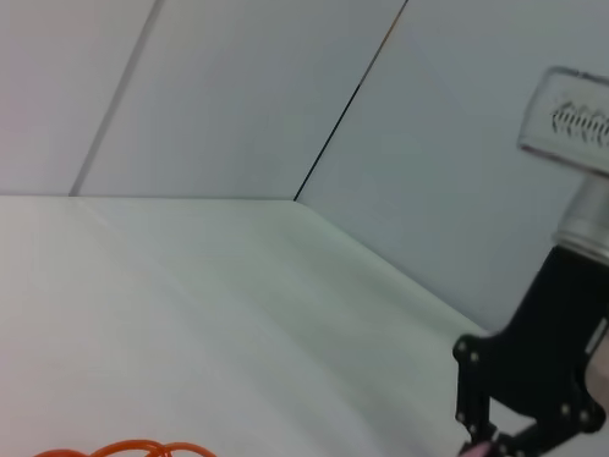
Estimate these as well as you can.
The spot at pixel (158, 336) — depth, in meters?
0.477
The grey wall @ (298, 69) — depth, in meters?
0.749
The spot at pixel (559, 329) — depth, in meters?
0.378
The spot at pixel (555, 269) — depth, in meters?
0.381
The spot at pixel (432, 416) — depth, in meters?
0.573
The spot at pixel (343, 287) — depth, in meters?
0.732
